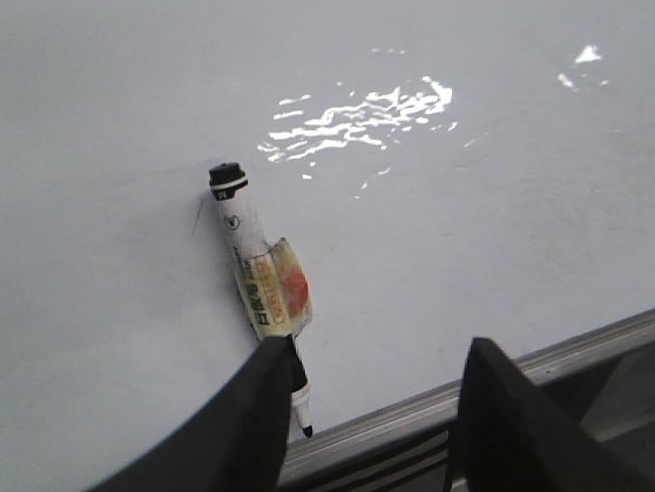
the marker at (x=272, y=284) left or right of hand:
Left.
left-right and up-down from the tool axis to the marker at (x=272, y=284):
43 mm to the left, then 45 mm down.
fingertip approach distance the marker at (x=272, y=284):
127 mm.
